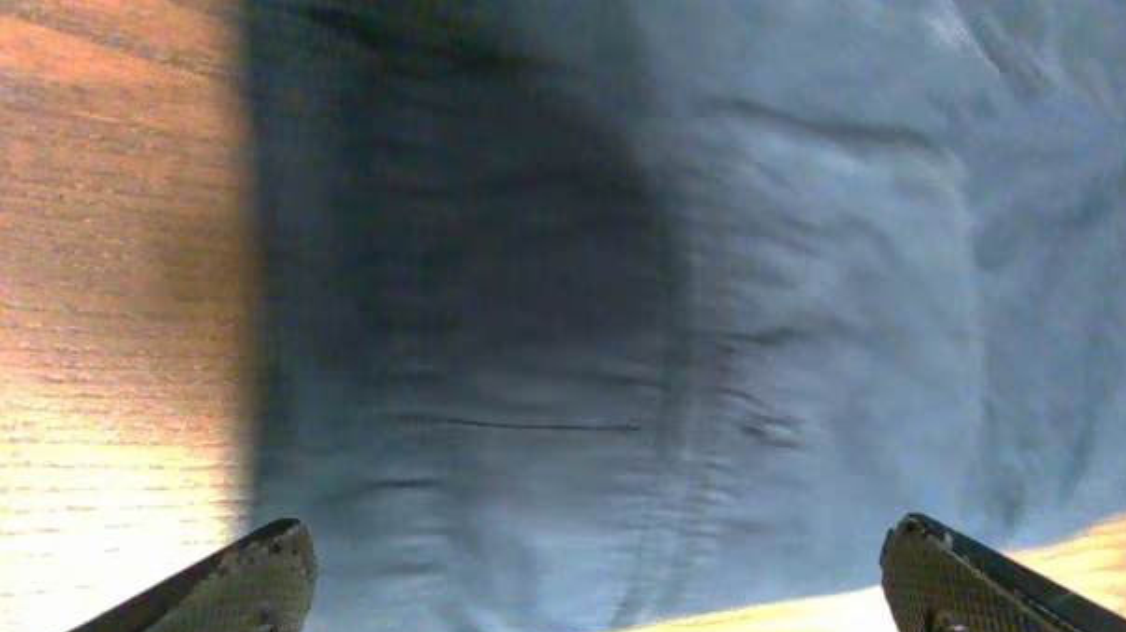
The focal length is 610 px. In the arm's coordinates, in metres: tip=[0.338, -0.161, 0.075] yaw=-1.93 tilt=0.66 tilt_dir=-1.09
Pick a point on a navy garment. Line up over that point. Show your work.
Navy garment: at (727, 261)
Going straight down, the gripper lands at: (457, 458)
Offset right in the image ≈ 0.092 m
Offset up in the image ≈ 0.062 m
Image right, in the arm's axes = (cos(yaw), sin(yaw)) = (cos(-1.93), sin(-1.93)) = (-0.352, -0.936)
Image up, in the arm's axes = (-sin(yaw), cos(yaw)) = (0.936, -0.352)
Move = offset right × image right + offset up × image up = 0.092 × (-0.352, -0.936) + 0.062 × (0.936, -0.352) = (0.026, -0.108) m
New position = tip + move = (0.338, -0.161) + (0.026, -0.108) = (0.364, -0.269) m
Distance to move = √(0.026² + (-0.108)²) = 0.111 m
Lined up before moving (within 0.02 m)? 0.111 ≥ 0.02, so no
